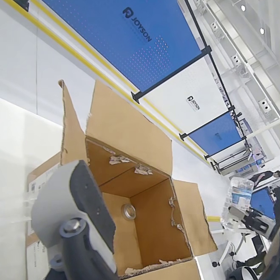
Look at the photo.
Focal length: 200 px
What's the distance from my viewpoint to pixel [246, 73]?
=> 574.5 cm
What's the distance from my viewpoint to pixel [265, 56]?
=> 580.4 cm
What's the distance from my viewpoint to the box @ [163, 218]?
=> 54.9 cm
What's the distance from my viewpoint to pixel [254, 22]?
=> 590.2 cm
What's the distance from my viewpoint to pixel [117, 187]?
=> 57.1 cm
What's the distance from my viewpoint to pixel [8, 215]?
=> 37.5 cm
